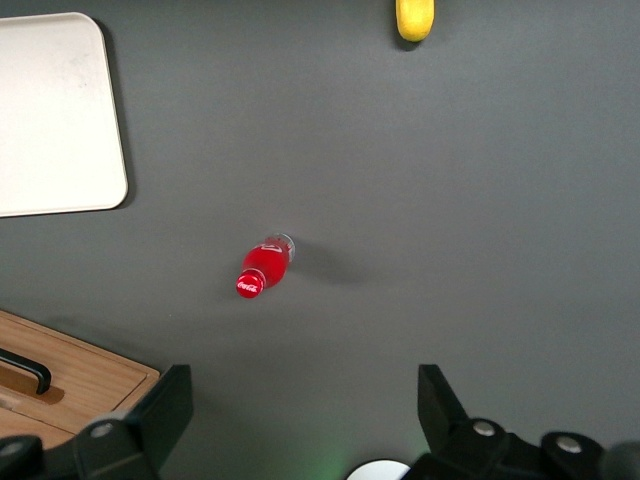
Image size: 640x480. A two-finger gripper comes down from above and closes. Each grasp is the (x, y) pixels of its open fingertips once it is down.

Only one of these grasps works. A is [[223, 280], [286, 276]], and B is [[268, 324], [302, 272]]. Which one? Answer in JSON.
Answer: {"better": "A", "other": "misses"}

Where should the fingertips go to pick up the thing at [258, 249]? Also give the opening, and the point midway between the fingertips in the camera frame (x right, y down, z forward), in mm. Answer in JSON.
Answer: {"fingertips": [[239, 260], [277, 287]], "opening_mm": 52, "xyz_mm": [-74, 37, 431]}

